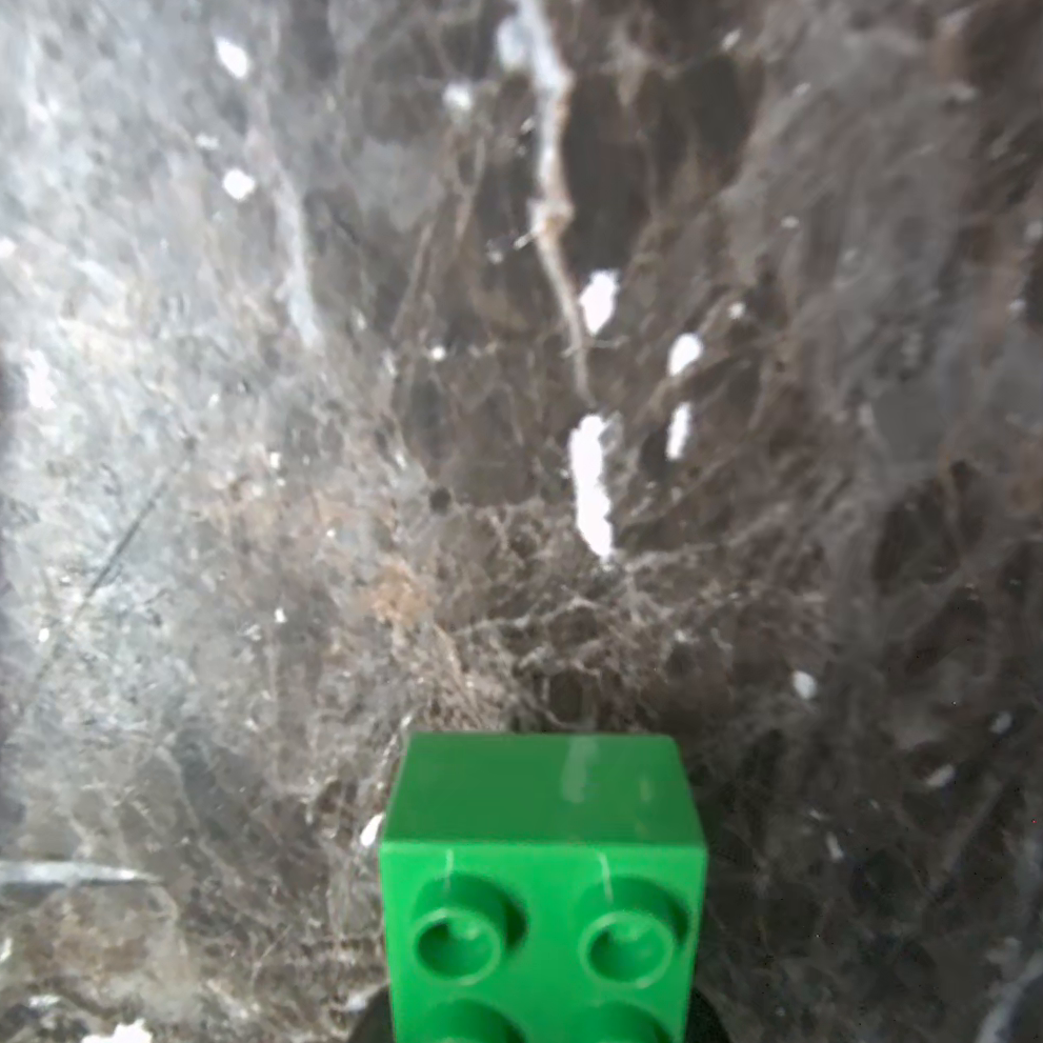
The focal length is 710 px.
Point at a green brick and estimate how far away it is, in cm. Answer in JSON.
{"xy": [544, 856], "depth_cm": 6.7}
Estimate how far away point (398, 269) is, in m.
0.089
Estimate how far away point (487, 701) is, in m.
0.108
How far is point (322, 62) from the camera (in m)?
0.083
